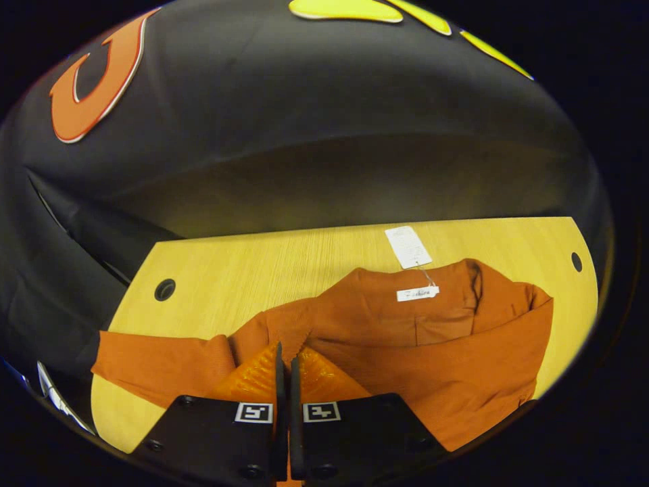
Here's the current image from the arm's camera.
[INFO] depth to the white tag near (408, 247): 32.4 cm
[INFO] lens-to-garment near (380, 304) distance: 25.8 cm
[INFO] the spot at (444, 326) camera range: 22.1 cm
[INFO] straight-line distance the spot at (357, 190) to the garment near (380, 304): 17.9 cm
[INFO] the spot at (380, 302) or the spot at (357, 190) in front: The spot at (380, 302)
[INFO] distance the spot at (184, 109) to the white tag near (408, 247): 38.2 cm
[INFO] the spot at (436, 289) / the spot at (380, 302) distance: 8.1 cm
